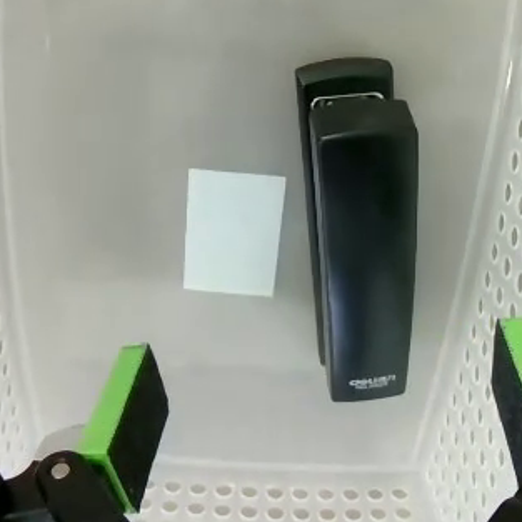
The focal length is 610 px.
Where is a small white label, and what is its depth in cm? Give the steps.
Location: (234, 209)
Edge pixels: (185, 229), (278, 237)
Size in pixels = sqrt((278 - 185)^2 + (237 - 229)^2) = 93 px
Actual size ≈ 3.5 cm
Distance from the camera = focal length * actual size / size in pixels = 610 * 3.5 / 93 = 23.0 cm
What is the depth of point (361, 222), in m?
0.17
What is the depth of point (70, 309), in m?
0.24
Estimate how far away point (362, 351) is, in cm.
19.5
